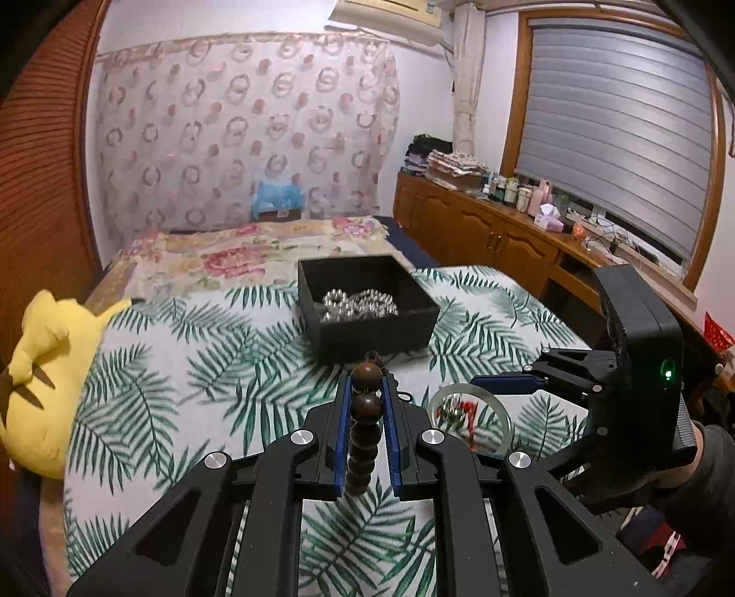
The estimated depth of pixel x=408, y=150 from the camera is 2042 mm.
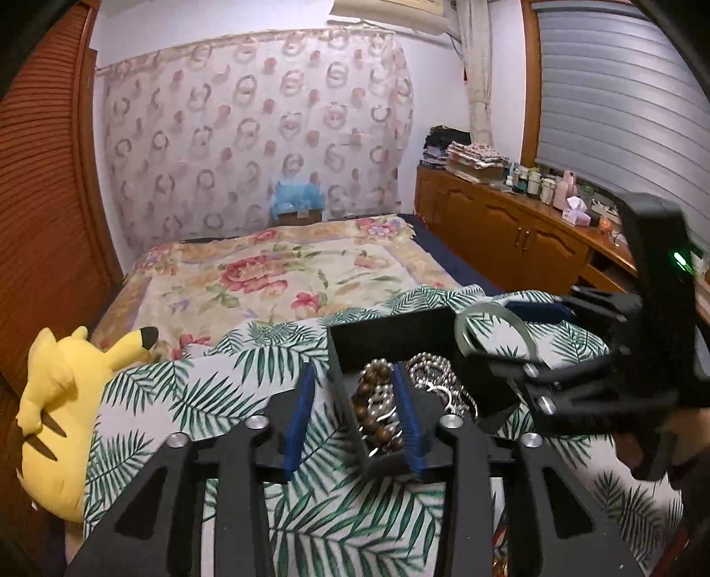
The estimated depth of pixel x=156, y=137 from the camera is 1221 mm.
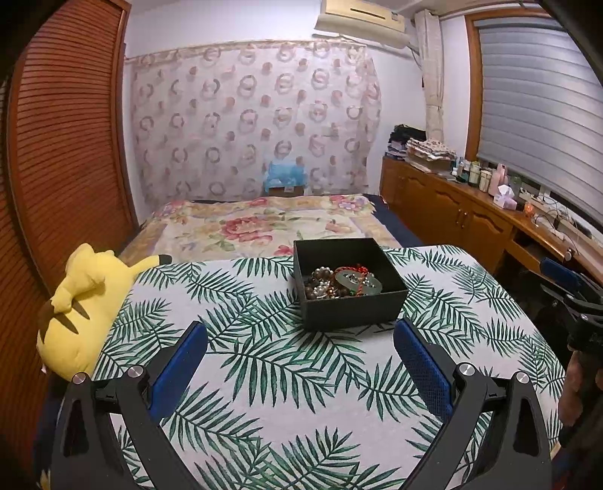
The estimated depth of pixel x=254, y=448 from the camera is 153 mm.
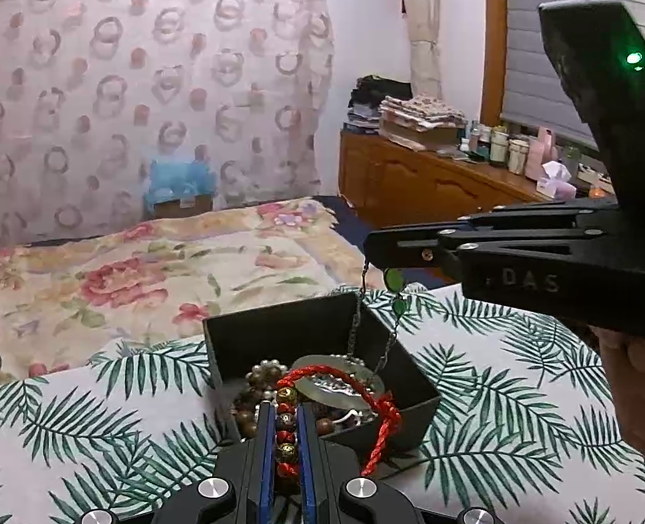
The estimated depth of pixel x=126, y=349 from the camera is 632 mm.
